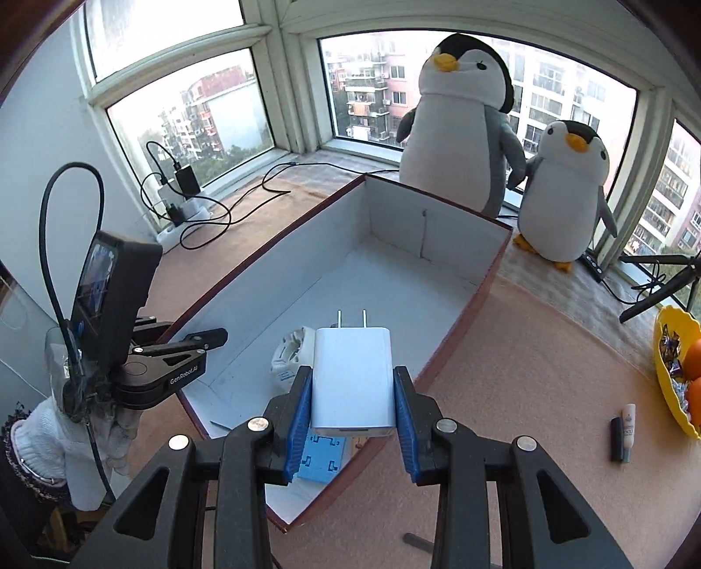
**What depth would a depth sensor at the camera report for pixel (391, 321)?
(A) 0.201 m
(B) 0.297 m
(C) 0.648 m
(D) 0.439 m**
B

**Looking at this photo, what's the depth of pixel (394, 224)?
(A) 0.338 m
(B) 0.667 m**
A

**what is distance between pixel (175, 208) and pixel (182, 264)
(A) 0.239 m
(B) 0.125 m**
B

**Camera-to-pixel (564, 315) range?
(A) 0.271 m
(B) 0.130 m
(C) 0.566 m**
A

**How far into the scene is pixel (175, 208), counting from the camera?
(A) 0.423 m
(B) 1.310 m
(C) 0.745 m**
A

